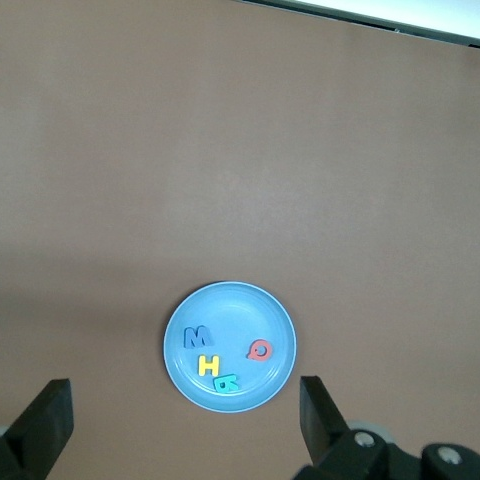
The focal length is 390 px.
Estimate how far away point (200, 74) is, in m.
0.579
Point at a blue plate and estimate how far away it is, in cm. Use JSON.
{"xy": [231, 339], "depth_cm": 59.0}
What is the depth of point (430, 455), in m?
0.095
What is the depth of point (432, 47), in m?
0.595
